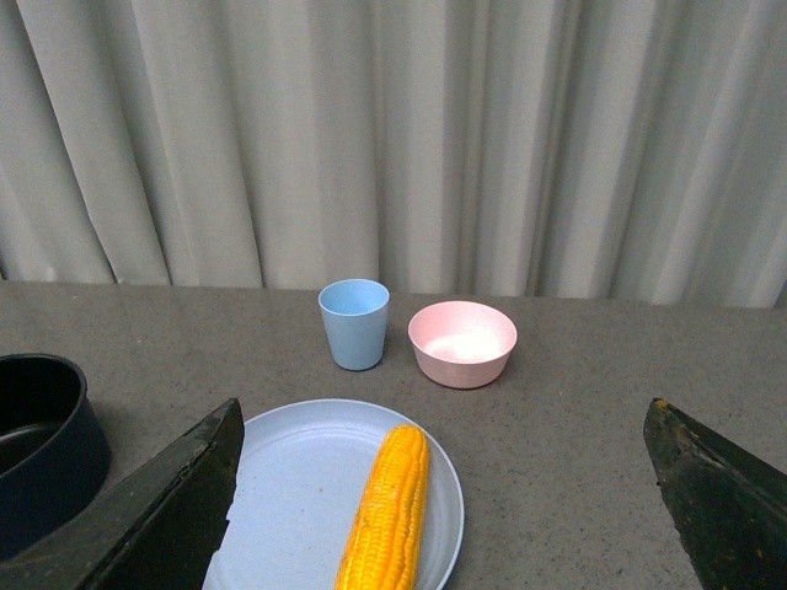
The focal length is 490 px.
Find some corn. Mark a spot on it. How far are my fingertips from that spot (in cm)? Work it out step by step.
Where the fingertips would meet: at (432, 410), depth ≈ 10.0 cm
Corn: at (387, 503), depth ≈ 34.4 cm
Ahead = object depth - fingertip depth = 34.4 - 10.0 = 24.4 cm
Right of the fingertips ≈ -1.2 cm
Down from the fingertips ≈ 12.0 cm
Straight-line distance = √(ahead² + right² + down²) = √(24.4² + (-1.2)² + 12.0²) = 27.2 cm
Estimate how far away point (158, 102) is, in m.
0.585
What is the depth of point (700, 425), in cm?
8.8
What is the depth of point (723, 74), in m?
0.546
